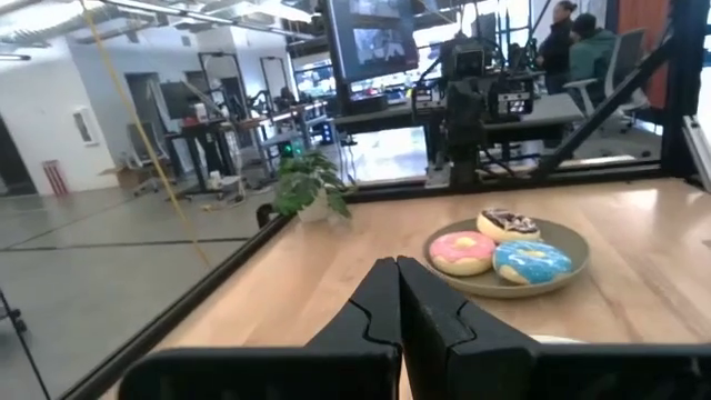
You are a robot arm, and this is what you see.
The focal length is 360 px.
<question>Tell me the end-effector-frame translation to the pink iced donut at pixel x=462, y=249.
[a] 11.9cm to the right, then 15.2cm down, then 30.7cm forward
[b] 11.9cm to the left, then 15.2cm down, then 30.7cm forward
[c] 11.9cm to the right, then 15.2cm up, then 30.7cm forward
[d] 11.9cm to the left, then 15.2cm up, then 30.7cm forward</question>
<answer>[a] 11.9cm to the right, then 15.2cm down, then 30.7cm forward</answer>
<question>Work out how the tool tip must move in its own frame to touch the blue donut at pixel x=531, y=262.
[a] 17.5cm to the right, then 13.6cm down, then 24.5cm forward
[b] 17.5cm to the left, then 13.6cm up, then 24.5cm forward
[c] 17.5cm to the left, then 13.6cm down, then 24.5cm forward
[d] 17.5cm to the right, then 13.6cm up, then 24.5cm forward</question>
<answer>[a] 17.5cm to the right, then 13.6cm down, then 24.5cm forward</answer>
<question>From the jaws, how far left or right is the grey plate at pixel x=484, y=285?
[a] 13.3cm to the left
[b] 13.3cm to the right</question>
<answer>[b] 13.3cm to the right</answer>
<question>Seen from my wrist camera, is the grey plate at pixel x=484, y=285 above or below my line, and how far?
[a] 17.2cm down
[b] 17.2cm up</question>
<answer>[a] 17.2cm down</answer>
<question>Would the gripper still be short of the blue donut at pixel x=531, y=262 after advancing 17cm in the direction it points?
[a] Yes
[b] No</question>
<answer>[a] Yes</answer>
